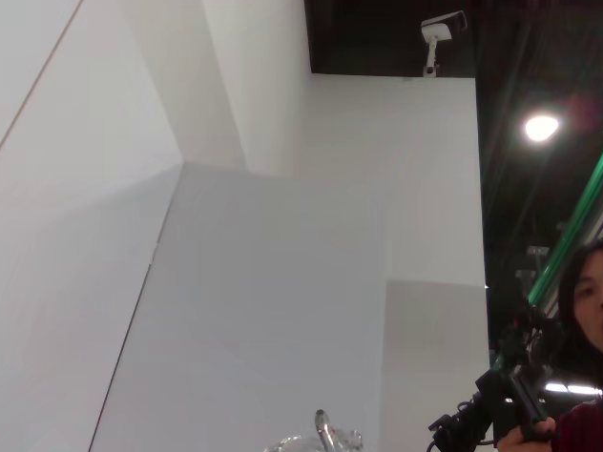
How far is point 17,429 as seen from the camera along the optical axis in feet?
2.067

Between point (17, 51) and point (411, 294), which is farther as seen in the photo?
point (411, 294)

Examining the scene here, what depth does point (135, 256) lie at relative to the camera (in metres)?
0.905

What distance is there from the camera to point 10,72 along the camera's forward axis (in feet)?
1.894

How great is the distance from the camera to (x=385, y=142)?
104.90 inches

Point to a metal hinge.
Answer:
(324, 437)

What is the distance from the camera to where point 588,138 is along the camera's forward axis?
4.163 m

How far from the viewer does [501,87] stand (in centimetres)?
399.1

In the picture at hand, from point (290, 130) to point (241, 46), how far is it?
833 mm

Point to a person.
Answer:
(583, 312)

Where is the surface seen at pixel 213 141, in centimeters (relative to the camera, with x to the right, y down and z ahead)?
(-22.0, -21.1, 144.8)

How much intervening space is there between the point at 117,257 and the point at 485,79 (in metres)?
3.615

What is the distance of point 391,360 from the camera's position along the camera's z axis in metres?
2.087

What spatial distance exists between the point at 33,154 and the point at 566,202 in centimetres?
476.0

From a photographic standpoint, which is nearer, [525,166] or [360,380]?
[360,380]

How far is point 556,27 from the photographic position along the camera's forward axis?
3.570 meters

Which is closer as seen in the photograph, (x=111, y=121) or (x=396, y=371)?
(x=111, y=121)

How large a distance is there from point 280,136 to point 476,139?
3.176 ft

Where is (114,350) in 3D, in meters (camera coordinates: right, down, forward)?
(-0.274, 0.183, 0.856)
